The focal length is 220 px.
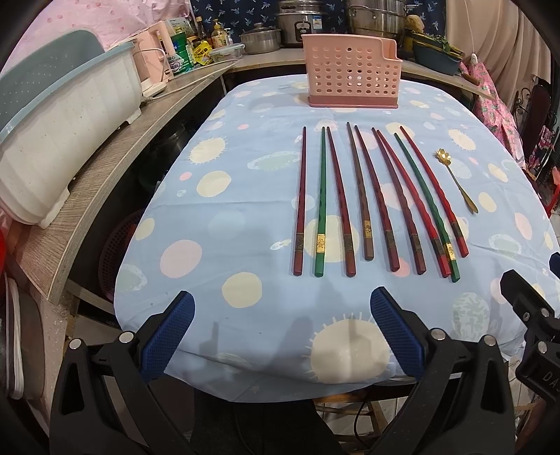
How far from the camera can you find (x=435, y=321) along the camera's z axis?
0.434 feet

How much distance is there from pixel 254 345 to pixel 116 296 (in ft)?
0.578

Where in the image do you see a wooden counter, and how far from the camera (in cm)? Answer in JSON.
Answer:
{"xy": [116, 168], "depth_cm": 22.8}

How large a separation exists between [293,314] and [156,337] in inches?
4.42

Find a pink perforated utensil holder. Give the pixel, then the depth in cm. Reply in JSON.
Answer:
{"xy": [350, 75], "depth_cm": 29.9}

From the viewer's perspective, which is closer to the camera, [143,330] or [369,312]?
[143,330]

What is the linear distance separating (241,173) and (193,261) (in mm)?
128

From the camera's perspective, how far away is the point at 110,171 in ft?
0.743

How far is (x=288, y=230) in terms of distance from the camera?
0.682ft

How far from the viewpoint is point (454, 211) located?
0.190 m

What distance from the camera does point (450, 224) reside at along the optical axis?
18.1 centimetres

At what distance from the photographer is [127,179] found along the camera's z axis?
0.578m

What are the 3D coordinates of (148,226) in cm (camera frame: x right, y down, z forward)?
(-16.8, -0.1, 23.8)

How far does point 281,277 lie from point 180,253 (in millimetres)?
110

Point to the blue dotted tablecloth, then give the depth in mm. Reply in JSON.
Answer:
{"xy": [217, 224], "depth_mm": 224}

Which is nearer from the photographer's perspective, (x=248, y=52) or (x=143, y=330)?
(x=143, y=330)

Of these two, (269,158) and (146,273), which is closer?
(146,273)

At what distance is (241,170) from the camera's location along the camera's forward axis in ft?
0.889

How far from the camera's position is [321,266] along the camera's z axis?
177 mm

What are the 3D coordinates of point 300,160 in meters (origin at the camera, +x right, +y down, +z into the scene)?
(0.025, -0.086, 0.268)

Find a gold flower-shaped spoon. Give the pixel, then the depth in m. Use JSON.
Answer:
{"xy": [456, 180], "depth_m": 0.215}
